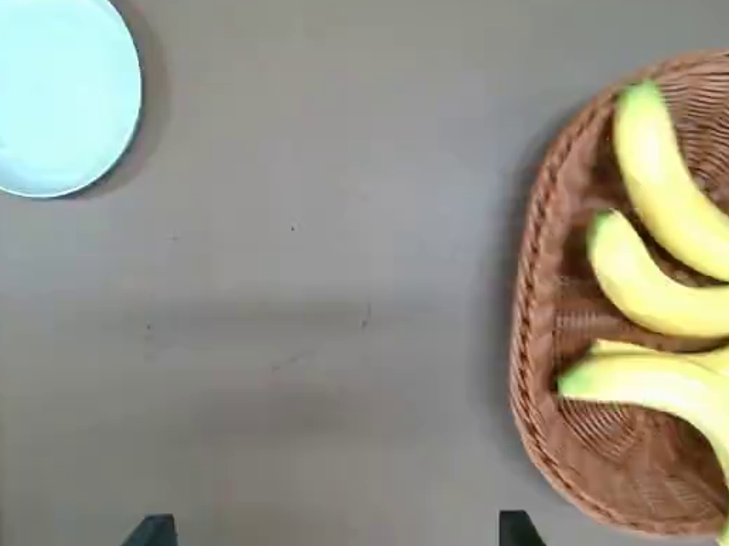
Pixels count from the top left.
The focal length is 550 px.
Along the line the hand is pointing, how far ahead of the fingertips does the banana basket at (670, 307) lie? 0.246 m or so.
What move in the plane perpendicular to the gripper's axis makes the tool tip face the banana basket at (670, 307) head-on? I'd say 0.223 m right and 0.038 m up.
